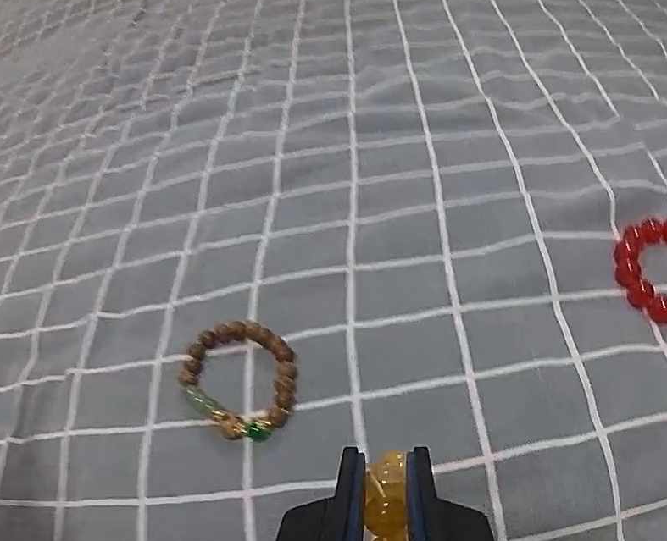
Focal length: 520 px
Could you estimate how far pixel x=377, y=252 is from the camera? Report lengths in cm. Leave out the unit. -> 27.5
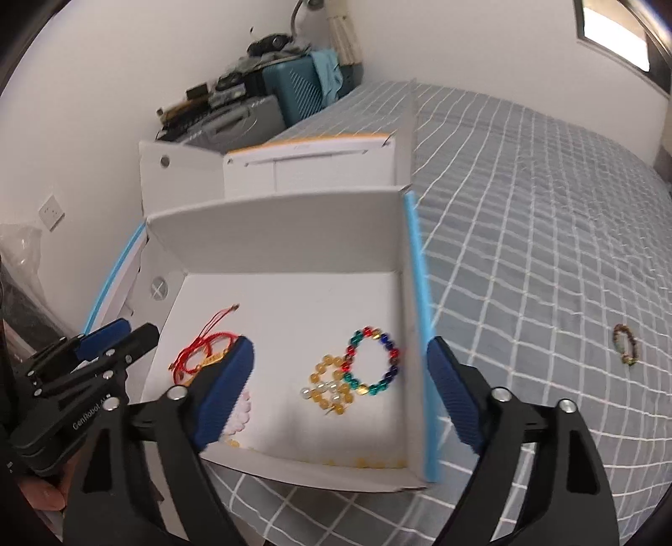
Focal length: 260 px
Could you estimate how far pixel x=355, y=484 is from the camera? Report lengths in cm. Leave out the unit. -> 10.1
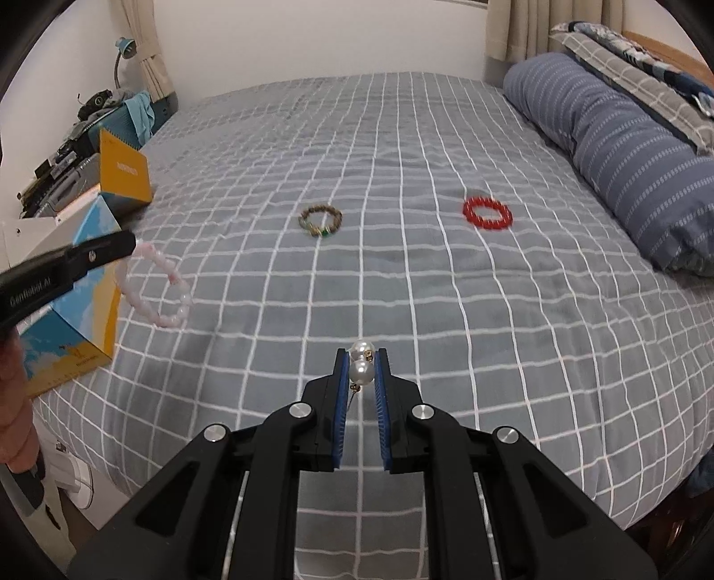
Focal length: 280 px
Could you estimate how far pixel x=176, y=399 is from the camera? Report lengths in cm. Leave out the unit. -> 20.2
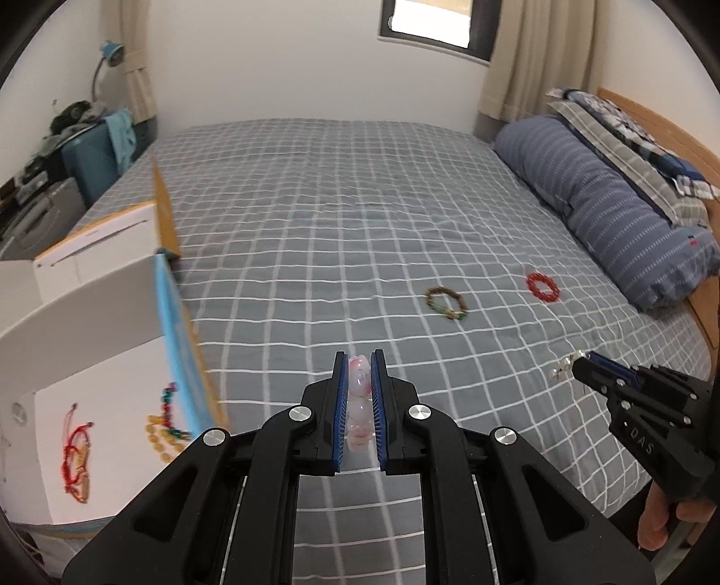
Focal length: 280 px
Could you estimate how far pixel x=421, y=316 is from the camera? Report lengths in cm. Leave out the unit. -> 36.4
